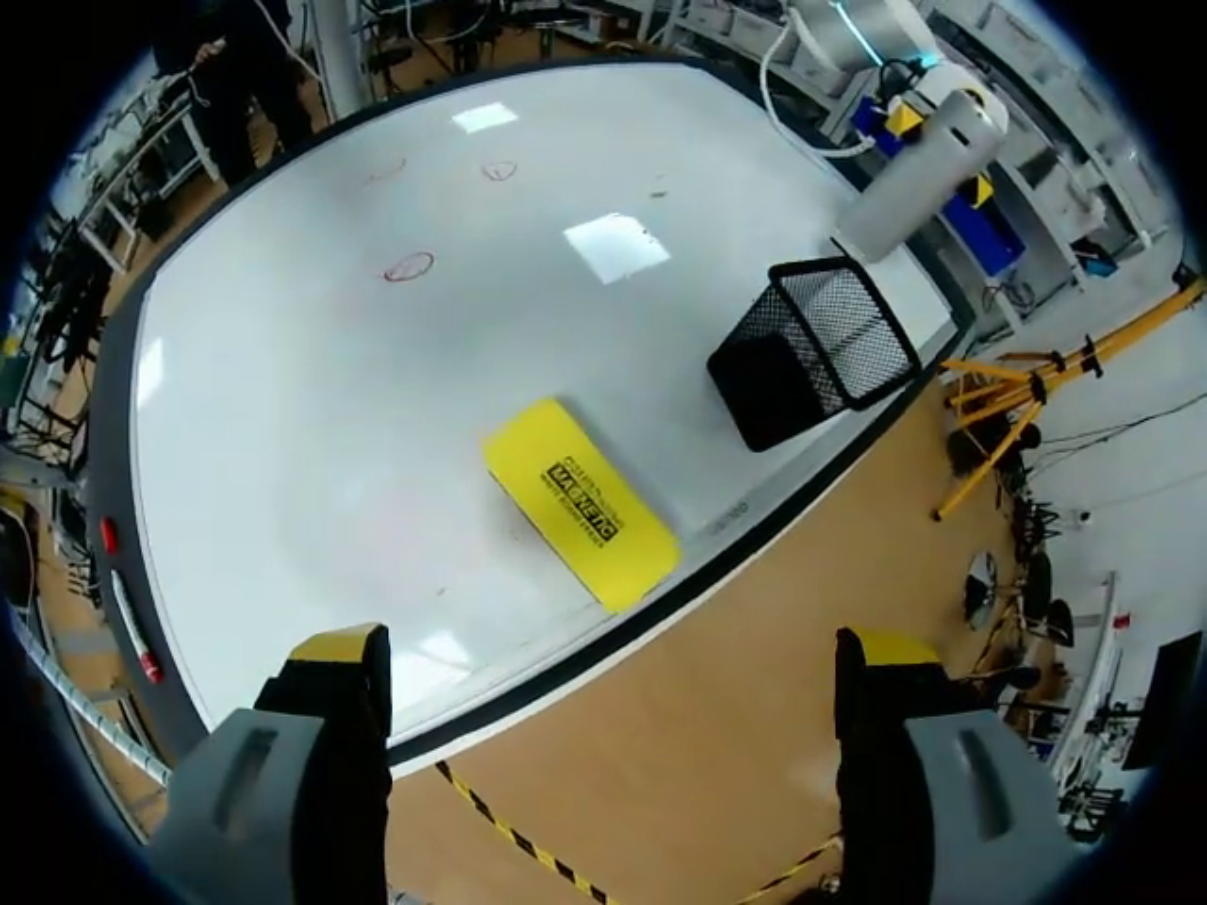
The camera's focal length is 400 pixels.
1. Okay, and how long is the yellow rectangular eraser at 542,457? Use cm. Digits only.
11.0
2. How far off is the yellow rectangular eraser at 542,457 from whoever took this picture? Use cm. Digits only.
19.8
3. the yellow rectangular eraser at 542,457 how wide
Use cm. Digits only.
4.9
